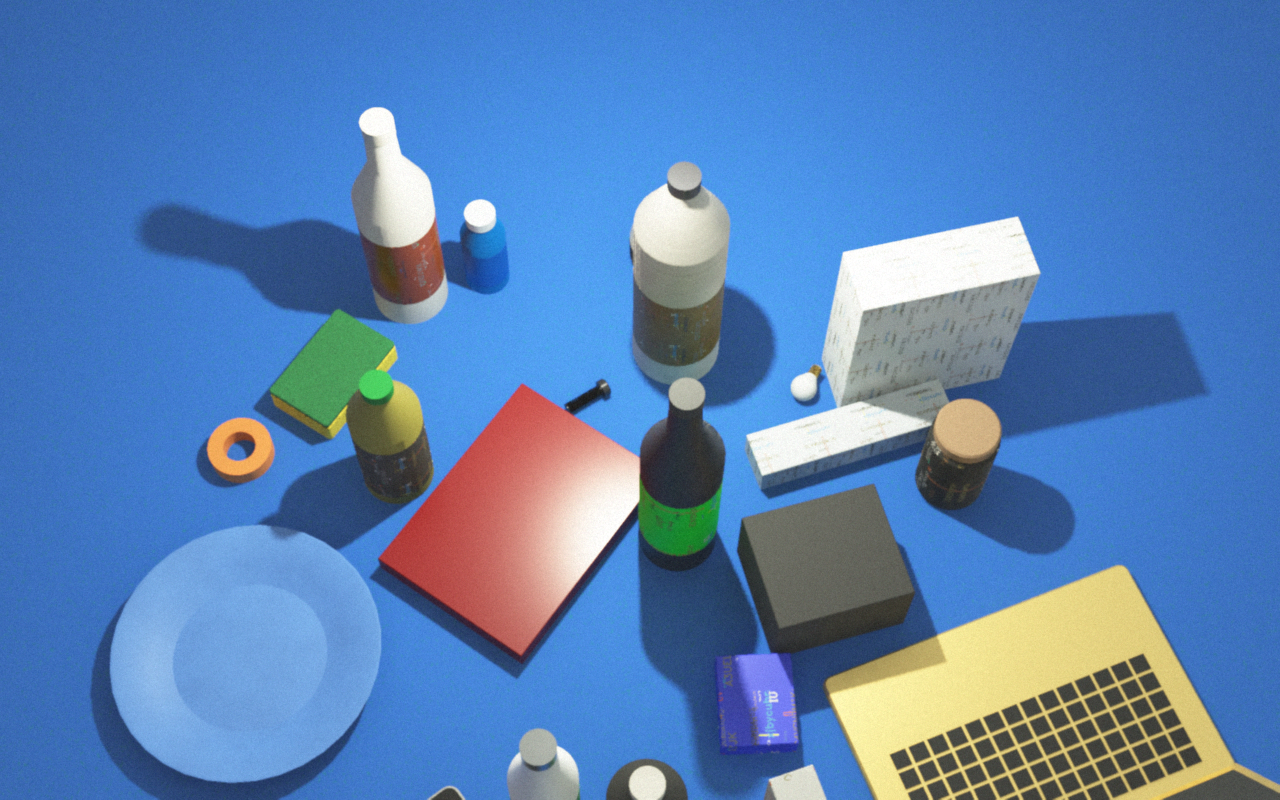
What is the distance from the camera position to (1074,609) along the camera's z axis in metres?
1.730

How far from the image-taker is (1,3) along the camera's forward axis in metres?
2.062

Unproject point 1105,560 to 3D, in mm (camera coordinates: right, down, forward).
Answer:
(451, 155, 1766)

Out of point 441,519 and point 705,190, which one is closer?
point 705,190

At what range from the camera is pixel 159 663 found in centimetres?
170.3

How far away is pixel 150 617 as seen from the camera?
1.715 m

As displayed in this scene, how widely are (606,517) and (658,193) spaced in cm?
32.6

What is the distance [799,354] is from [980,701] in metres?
0.401

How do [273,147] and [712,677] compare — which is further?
[273,147]

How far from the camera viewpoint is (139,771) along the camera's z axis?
1.664m

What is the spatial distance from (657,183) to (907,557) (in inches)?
19.42

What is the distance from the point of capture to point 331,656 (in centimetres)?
170.9

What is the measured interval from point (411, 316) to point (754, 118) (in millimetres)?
443

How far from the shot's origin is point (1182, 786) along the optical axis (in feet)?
5.421

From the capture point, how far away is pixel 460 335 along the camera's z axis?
1872 millimetres

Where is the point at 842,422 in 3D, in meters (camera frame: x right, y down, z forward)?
(0.199, 0.022, 1.792)

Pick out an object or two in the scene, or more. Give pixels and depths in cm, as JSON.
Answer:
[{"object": "bottle", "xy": [680, 482], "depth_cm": 158.4}]
